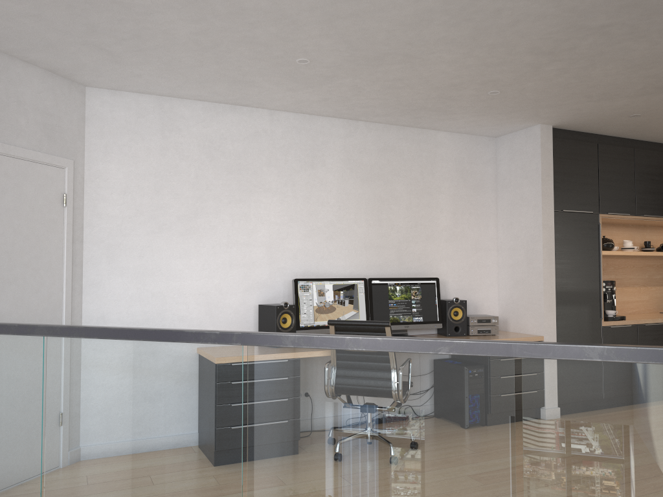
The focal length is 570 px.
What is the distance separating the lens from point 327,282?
4.83 m

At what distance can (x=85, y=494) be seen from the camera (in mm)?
2470

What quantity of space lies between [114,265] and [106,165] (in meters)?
0.74

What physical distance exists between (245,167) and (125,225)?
1.05 m

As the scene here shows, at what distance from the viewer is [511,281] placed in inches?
221

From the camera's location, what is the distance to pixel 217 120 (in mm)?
4617

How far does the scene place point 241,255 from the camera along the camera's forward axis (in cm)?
466

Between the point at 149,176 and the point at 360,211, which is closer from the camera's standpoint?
the point at 149,176

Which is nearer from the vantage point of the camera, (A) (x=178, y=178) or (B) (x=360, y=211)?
(A) (x=178, y=178)

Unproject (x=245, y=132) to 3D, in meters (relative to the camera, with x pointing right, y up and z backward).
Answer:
(-0.70, 0.95, -4.72)

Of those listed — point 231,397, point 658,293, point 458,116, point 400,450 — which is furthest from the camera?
point 658,293

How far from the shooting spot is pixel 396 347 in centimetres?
201

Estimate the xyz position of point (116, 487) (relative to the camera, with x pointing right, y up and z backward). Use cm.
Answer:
(-91, -101, -242)

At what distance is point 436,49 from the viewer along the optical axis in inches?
139

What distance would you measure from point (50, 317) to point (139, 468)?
1899 mm

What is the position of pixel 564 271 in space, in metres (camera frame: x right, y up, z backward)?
(2.18, -0.21, -5.36)

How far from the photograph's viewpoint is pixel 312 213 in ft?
16.2

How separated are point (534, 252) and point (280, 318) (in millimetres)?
2502

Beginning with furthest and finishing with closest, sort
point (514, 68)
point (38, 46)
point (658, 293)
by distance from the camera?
point (658, 293)
point (514, 68)
point (38, 46)

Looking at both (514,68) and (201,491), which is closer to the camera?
(201,491)

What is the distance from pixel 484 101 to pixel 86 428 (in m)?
3.69

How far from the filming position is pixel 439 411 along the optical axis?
1975 millimetres

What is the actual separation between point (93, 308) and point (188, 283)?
0.71 m
